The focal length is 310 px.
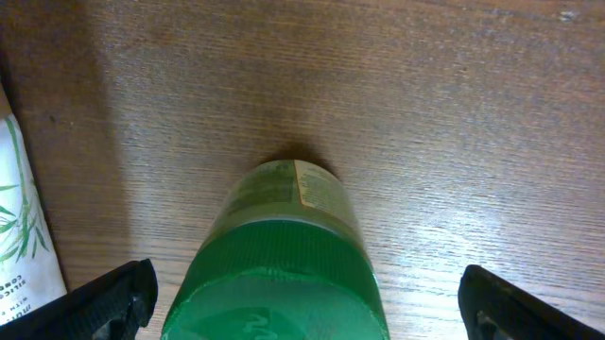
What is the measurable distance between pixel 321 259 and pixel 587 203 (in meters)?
0.165

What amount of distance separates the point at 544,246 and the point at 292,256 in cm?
16.6

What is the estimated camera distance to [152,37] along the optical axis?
133 mm

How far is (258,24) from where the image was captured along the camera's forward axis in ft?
0.430

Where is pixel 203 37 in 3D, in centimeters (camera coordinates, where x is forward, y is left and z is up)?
(13.3, 4.2, 5.7)

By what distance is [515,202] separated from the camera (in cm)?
16.0

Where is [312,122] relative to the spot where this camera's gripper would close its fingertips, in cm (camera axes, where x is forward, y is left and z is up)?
(5.1, -0.6, 5.7)

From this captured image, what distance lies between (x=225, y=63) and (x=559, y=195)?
180mm

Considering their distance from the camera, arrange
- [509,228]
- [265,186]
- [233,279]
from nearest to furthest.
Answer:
1. [233,279]
2. [265,186]
3. [509,228]

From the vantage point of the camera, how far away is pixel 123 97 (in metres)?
0.143

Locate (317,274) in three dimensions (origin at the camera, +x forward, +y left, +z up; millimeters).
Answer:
(75, -4, -26)

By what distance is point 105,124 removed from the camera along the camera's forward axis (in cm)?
14.8

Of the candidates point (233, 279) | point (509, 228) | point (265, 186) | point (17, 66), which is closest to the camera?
point (233, 279)

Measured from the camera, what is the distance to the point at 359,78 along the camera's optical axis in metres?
0.139

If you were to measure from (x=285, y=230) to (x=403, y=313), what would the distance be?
0.139 metres

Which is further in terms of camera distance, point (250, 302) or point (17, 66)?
point (17, 66)

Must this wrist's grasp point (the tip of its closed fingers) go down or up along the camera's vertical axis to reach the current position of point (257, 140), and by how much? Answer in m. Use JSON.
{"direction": "up", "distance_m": 0.049}

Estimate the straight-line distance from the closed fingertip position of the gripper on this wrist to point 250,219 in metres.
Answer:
0.024

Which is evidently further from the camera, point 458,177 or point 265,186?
point 458,177

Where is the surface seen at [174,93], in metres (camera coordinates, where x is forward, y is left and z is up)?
(0.142, 0.058, 0.035)

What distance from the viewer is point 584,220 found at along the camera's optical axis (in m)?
0.163

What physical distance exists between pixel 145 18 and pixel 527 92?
0.570ft

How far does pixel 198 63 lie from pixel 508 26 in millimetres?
136

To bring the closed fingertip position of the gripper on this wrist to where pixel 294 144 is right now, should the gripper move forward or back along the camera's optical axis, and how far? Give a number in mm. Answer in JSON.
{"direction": "forward", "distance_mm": 55}

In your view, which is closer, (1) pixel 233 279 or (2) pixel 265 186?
(1) pixel 233 279

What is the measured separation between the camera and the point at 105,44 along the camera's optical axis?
135 mm

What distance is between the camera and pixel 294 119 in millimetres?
146
